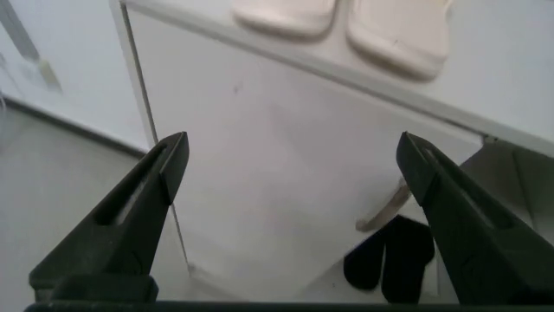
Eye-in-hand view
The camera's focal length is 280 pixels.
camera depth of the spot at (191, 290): 779 mm
